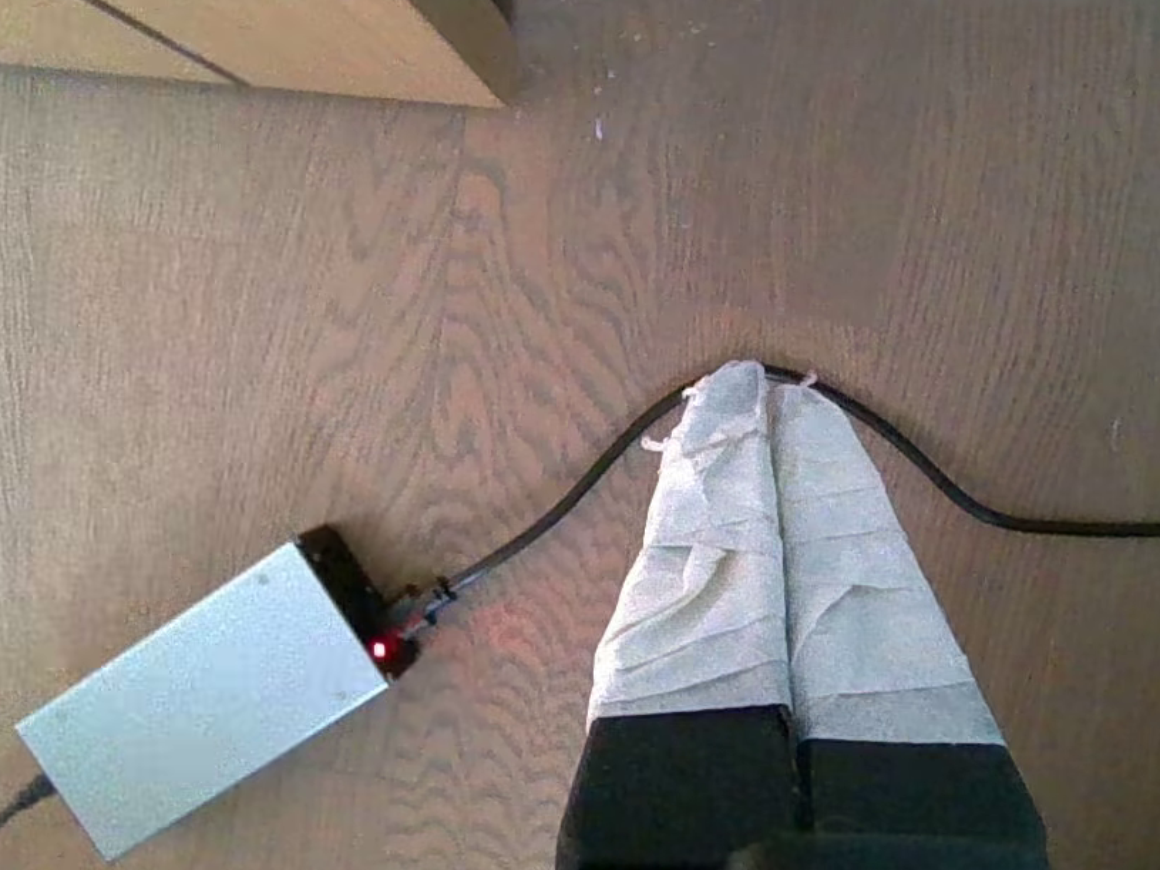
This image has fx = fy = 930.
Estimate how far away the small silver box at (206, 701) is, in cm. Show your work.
True span: about 10.0 cm
Opposite edges: (161, 628), (250, 772)
Span in the image = sqrt((250 - 161)^2 + (772 - 628)^2) = 169 px
Distance = focal length * true span / span in the image = 930 * 10.0 / 169 = 55.0 cm
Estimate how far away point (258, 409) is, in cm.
58.0
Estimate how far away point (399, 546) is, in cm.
58.2
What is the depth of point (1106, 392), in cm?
54.9
